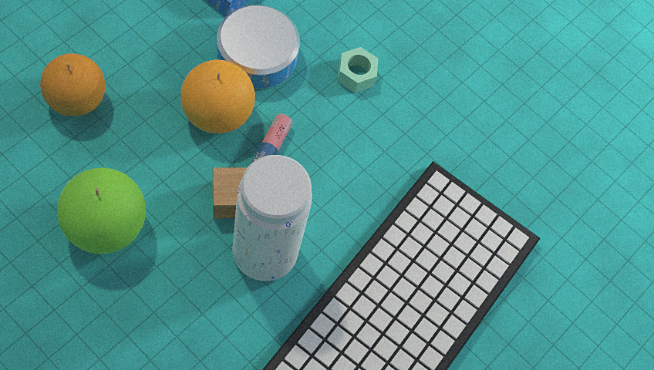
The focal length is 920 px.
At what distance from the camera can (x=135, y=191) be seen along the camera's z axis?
81.8 cm

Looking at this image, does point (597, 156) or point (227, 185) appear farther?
point (597, 156)

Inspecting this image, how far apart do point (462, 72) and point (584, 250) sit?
22.8 centimetres

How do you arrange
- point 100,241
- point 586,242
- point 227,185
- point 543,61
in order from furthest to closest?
point 543,61
point 586,242
point 227,185
point 100,241

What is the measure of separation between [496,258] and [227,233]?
25.7 cm

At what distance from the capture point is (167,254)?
857 mm

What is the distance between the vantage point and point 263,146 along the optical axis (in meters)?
0.899

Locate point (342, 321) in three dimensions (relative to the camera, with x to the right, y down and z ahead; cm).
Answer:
(1.4, 12.4, 83.2)

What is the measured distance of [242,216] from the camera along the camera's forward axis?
29.50 inches

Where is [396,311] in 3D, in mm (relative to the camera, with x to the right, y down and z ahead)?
(63, 116, 843)

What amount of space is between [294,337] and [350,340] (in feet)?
0.167

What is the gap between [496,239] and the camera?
887 mm

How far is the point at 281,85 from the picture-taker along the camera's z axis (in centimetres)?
95.1

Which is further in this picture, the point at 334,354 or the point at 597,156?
the point at 597,156

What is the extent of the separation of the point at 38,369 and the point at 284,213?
267 millimetres

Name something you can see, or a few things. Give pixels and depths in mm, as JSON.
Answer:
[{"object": "jar", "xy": [271, 216], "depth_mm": 725}, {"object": "keyboard", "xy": [413, 284], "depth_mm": 860}, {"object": "battery", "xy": [274, 136], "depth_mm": 904}, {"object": "nut", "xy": [361, 61], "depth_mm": 965}]

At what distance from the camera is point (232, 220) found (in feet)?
2.887

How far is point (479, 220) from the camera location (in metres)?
0.895
